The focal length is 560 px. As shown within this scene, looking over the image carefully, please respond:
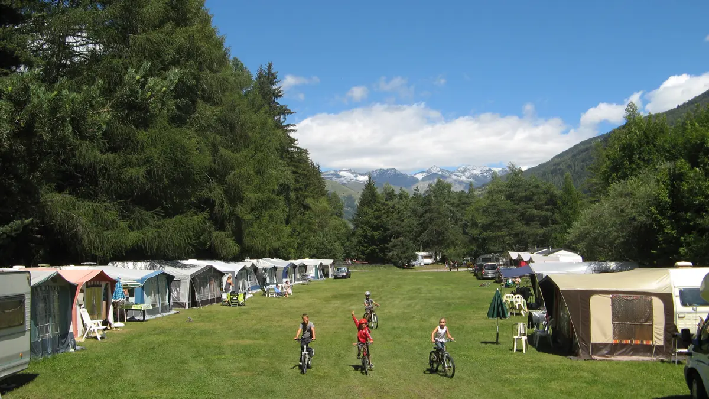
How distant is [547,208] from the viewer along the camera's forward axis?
76.8 meters

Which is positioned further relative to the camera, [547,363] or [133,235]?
[133,235]

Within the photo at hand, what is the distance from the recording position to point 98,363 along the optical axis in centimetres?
1378

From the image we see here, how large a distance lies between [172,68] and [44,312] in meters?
15.3

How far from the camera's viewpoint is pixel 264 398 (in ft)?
34.7

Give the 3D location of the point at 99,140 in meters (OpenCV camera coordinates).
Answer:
(-10.73, -2.49, 23.39)

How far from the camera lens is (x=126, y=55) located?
25891 mm

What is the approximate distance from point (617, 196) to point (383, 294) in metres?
15.7

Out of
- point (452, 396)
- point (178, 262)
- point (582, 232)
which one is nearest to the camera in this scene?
point (452, 396)

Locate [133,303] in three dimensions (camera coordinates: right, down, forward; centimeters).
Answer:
(-930, 437, 2336)

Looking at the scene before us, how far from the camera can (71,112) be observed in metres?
17.2

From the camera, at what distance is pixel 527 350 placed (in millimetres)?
15836

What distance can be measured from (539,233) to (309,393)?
66515mm

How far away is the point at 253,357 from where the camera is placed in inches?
580

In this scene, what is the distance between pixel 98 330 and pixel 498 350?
519 inches

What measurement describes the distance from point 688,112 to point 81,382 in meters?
32.0

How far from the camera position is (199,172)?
30453mm

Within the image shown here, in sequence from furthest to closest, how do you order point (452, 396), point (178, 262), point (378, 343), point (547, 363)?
point (178, 262), point (378, 343), point (547, 363), point (452, 396)

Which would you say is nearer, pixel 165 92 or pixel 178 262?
pixel 165 92

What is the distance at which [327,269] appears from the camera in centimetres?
6612

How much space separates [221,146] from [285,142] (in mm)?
21901

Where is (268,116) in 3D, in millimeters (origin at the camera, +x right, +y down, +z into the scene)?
(-8122, -7815, 52500)

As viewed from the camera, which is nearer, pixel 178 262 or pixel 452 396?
pixel 452 396
